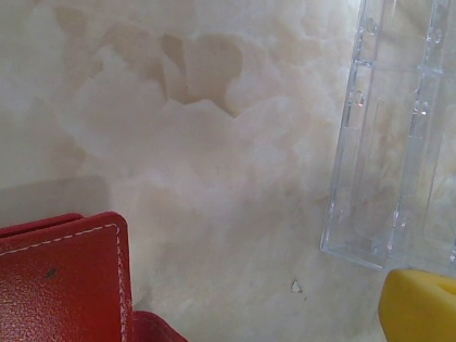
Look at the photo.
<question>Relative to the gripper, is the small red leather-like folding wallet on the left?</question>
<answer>yep</answer>
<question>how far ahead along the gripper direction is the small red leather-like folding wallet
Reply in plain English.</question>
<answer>About 0.6 cm, forward only.</answer>
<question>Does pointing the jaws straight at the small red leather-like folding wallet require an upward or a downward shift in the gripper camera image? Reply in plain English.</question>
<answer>The gripper should go down.</answer>
